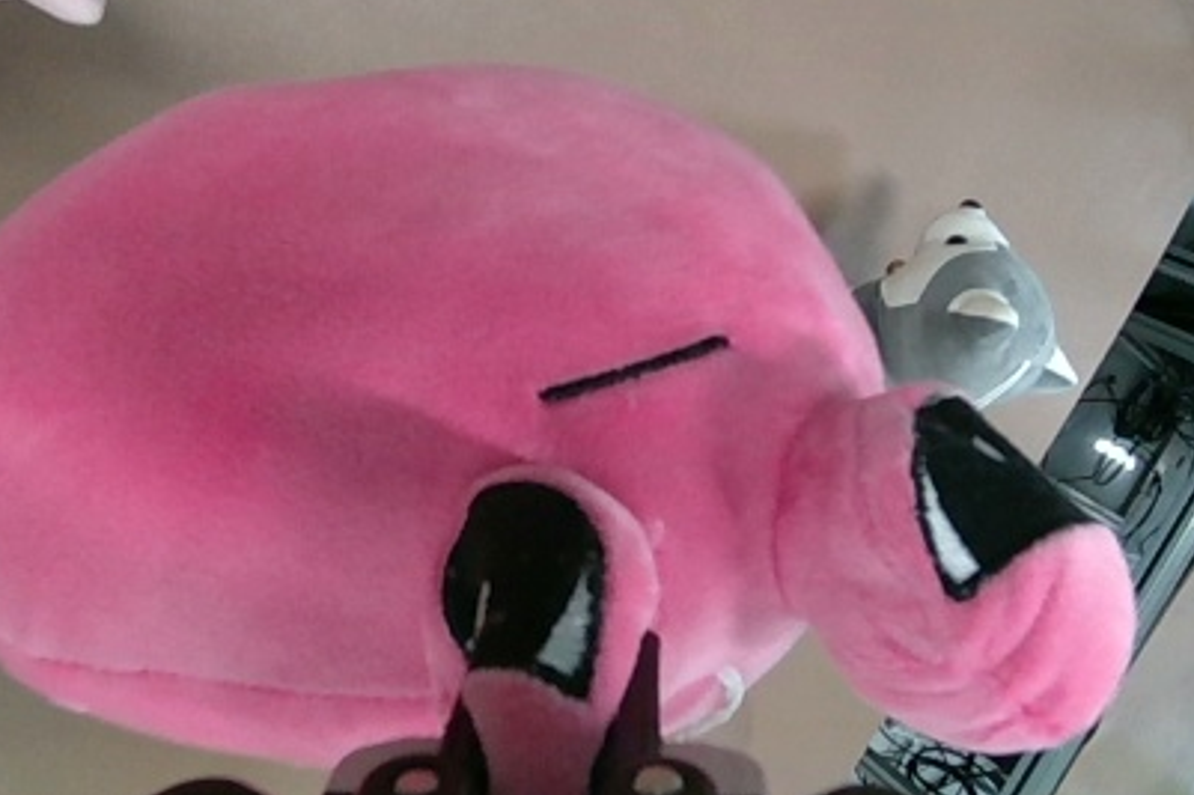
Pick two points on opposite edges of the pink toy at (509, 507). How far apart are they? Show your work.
Real span: about 12.1 cm
Opposite edges: (251, 751), (809, 227)
Apparent span = sqrt((809 - 251)^2 + (751 - 227)^2) = 765 px
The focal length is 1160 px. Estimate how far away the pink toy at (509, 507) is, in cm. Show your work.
Depth = focal length * real span / apparent span = 1160 * 12.1 / 765 = 18.3 cm
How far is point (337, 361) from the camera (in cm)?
17.2
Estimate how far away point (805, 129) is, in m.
0.715
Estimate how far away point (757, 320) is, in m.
0.185
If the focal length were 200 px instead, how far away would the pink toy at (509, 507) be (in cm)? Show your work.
Depth = focal length * real span / apparent span = 200 * 12.1 / 765 = 3.2 cm
